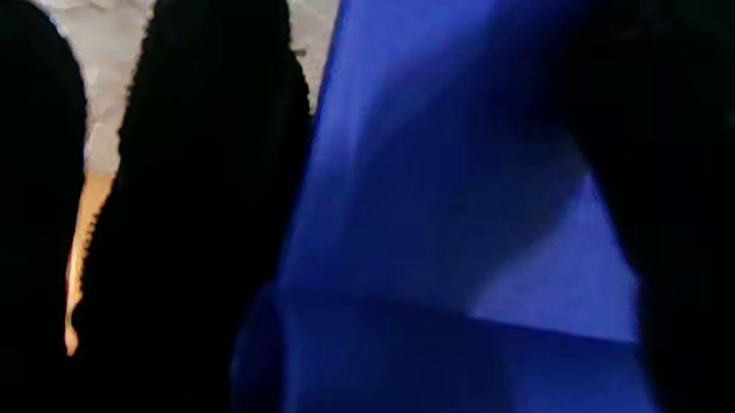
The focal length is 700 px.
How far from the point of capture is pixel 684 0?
7.9 cm

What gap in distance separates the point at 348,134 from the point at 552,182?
2.9cm

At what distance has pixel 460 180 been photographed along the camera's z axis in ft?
0.29

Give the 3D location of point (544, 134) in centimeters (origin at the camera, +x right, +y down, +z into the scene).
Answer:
(2.2, -0.9, 9.3)

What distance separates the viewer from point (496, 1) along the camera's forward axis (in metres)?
0.09

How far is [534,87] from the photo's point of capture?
91 mm

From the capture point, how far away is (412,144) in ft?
0.28

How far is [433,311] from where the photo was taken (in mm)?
90

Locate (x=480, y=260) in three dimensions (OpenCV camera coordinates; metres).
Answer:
(0.014, 0.006, 0.092)

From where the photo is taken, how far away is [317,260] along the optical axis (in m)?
0.08

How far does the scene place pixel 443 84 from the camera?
0.09 m

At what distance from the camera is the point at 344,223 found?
84 millimetres

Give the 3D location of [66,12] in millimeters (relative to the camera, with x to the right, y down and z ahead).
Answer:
(-82, -53, 175)
